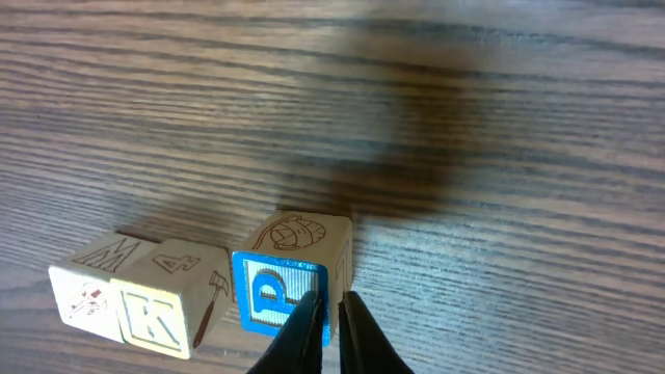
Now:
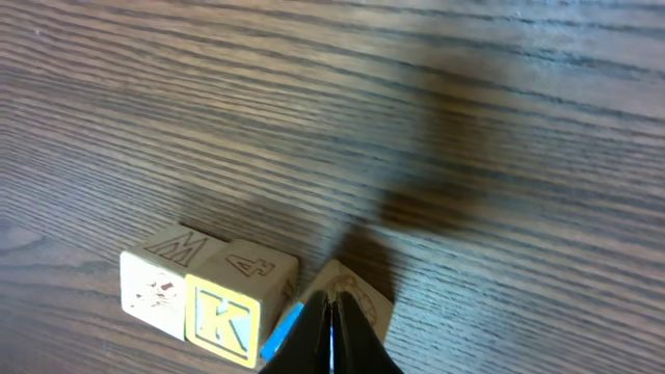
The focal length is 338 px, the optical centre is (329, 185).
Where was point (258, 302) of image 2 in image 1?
[177, 296]
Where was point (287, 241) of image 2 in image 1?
[213, 235]
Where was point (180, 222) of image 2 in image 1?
[116, 231]
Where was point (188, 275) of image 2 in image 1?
[112, 280]
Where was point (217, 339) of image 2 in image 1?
[151, 336]
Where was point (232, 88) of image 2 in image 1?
[133, 94]
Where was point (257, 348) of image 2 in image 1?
[187, 340]
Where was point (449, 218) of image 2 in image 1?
[350, 193]
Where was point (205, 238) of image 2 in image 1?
[137, 242]
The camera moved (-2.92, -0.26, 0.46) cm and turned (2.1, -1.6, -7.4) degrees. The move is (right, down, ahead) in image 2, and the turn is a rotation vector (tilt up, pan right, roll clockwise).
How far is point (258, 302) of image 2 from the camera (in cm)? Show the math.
Match in image 1: (177, 296)
Lens distortion: small
Corrected for the turn = (177, 296) rotated by (-2.1, 1.6, 7.4) degrees = (173, 288)
Parallax in x = 173 - 258 = -85 px
Pixels from centre = 173 - 329 = -156 px
Depth = (focal length * move right - pixels from centre * move ahead) / parallax = (338 * (-2.92) - (-156) * 0.46) / (-85) = (-986.96 - (-71.76)) / (-85) = -915.2 / (-85) = 10.8 cm
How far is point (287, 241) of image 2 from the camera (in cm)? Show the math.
Match in image 1: (213, 235)
Lens distortion: small
Corrected for the turn = (213, 235) rotated by (-2.1, 1.6, 7.4) degrees = (217, 232)
Parallax in x = 217 - 287 = -70 px
Pixels from centre = 217 - 329 = -112 px
Depth = (focal length * move right - pixels from centre * move ahead) / parallax = (338 * (-2.92) - (-112) * 0.46) / (-70) = (-986.96 - (-51.52)) / (-70) = -935.44 / (-70) = 13.4 cm
